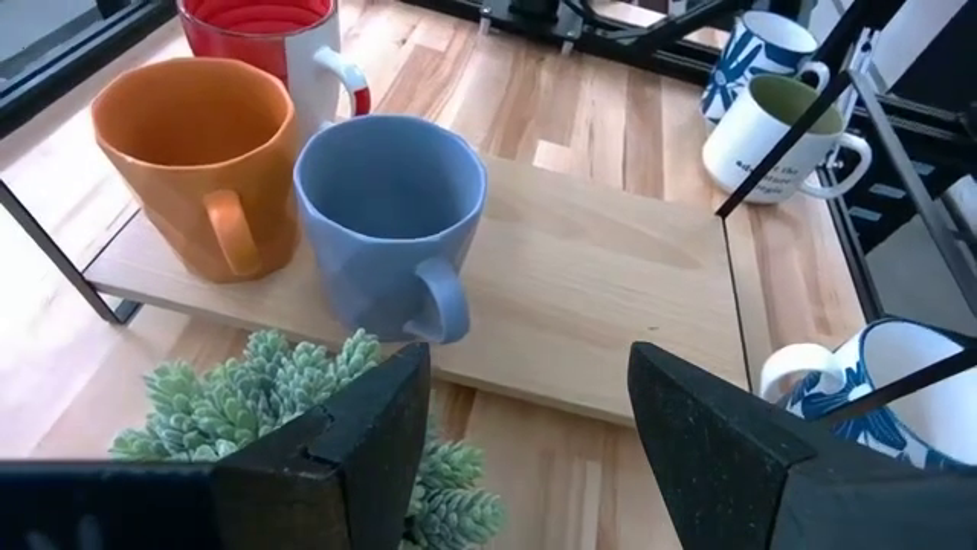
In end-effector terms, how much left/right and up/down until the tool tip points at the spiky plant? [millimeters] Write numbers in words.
eighty-five millimetres to the left; forty-six millimetres down
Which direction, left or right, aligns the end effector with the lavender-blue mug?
left
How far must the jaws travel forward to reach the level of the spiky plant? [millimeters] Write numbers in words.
sixty-two millimetres
